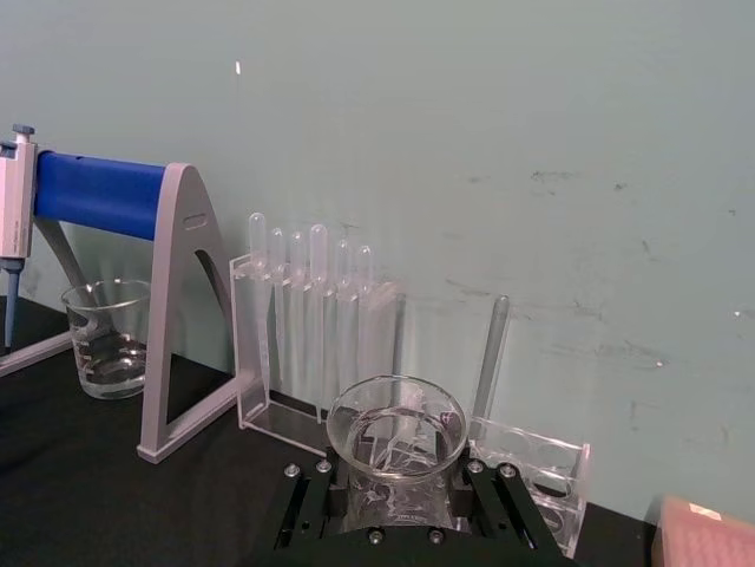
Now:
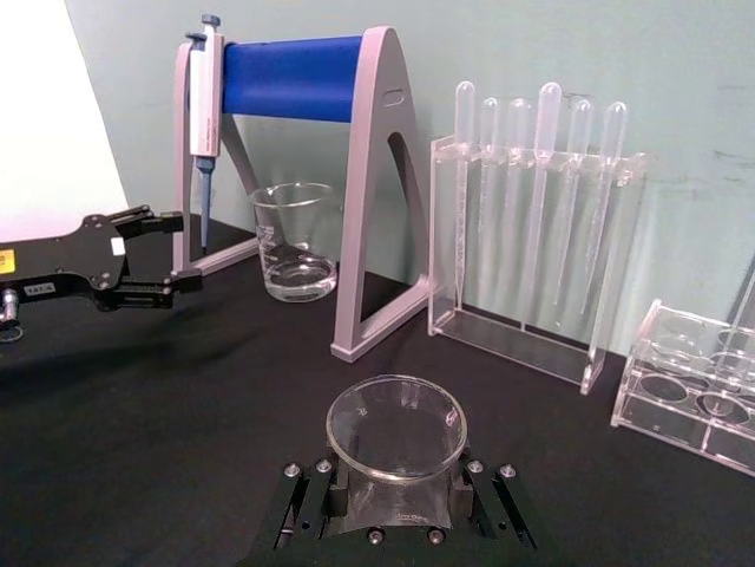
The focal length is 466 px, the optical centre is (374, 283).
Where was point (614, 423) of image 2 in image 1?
hidden
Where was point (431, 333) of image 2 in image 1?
[241, 427]
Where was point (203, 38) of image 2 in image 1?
[13, 146]
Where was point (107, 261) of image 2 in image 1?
out of view
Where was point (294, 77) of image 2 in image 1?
[105, 193]
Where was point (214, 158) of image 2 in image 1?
[22, 259]
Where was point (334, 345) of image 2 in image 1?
[140, 447]
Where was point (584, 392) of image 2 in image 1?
hidden
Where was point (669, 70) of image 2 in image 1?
[410, 217]
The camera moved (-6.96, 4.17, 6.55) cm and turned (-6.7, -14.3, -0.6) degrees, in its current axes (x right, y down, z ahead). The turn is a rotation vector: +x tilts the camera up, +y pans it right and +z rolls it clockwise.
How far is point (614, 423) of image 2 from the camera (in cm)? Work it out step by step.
In image 1: hidden, so can't triangulate
Depth ≈ 33.8 cm
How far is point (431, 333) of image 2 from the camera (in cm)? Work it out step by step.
In image 1: (241, 427)
Lens distortion: small
Without the rotation = (241, 427) rotated by (6.7, 14.3, 0.6) degrees = (362, 364)
Parallax in x = 362 - 431 = -69 px
Pixels from centre = 362 - 374 = -12 px
Depth = (focal length * move right - pixels from centre * move ahead) / parallax = (466 * (-6.96) - (-12) * 6.55) / (-69) = (-3243.36 - (-78.6)) / (-69) = -3164.76 / (-69) = 45.9 cm
